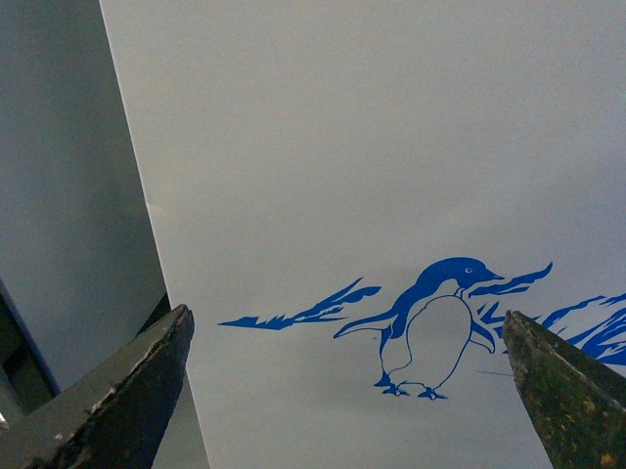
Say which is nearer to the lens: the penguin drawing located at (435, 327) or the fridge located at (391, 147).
fridge
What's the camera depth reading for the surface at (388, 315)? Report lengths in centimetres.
25.2
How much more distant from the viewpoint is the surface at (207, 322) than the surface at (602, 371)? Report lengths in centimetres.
19.6
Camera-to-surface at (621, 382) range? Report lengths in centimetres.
7.2
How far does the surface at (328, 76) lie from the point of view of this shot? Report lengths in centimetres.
18.5
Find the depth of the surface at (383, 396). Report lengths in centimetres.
29.1
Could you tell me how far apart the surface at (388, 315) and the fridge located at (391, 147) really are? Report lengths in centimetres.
11.0
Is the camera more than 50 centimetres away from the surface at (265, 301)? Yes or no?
no
